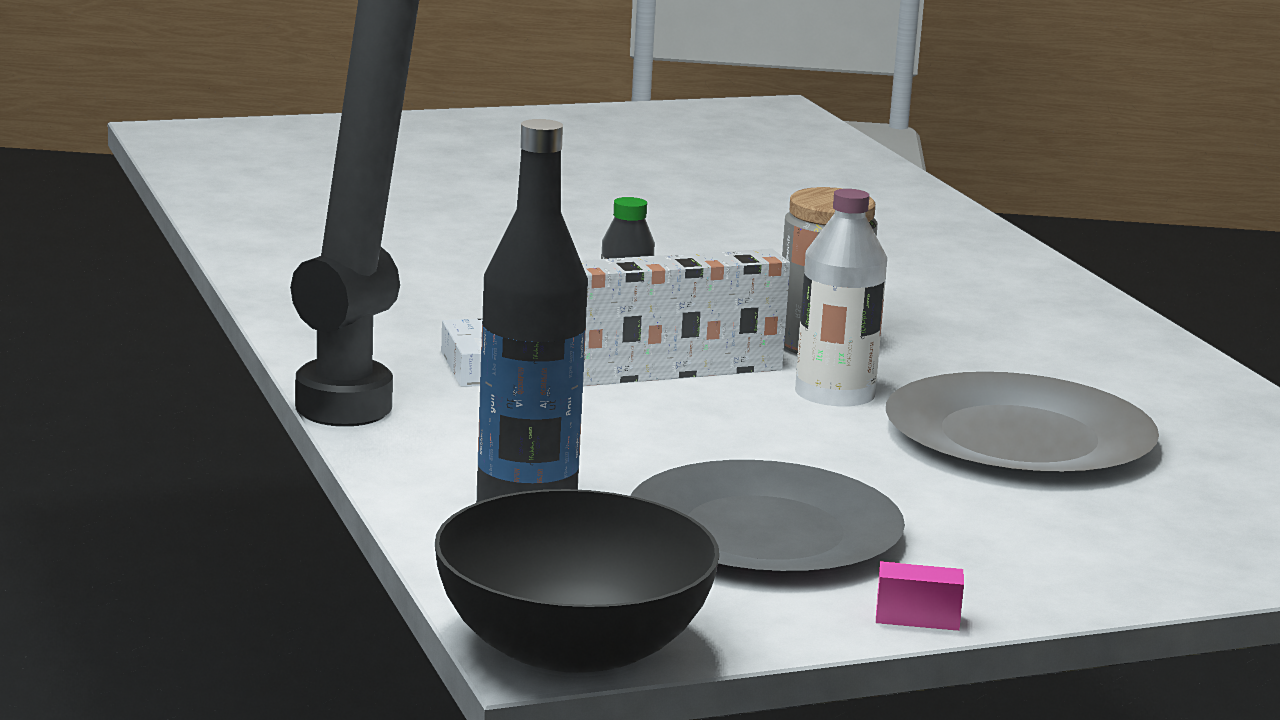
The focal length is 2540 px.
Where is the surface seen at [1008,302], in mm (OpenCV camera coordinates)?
(355, -55, 2451)

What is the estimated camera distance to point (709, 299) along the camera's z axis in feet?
7.176

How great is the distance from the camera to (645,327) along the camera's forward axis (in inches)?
85.62

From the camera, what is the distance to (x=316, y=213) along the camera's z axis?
2.606 meters

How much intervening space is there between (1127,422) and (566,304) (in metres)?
0.557

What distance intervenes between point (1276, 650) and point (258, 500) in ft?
4.464

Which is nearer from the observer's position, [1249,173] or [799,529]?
[799,529]

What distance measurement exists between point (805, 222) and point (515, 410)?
483mm

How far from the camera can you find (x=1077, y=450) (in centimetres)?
208.3

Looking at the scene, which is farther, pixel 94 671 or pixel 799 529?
pixel 94 671

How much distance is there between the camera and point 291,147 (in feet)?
9.306

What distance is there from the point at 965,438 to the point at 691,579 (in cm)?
44.9

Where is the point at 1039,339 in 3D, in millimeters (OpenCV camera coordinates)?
(369, -19, 2353)

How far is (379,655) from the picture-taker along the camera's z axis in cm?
305.6

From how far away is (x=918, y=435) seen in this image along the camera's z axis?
2067mm

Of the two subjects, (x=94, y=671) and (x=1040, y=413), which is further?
(x=94, y=671)

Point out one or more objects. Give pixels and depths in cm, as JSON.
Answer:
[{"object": "block", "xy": [919, 596], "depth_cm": 175.5}, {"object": "bowl", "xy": [575, 568], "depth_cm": 176.7}]

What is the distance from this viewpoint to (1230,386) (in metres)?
2.260
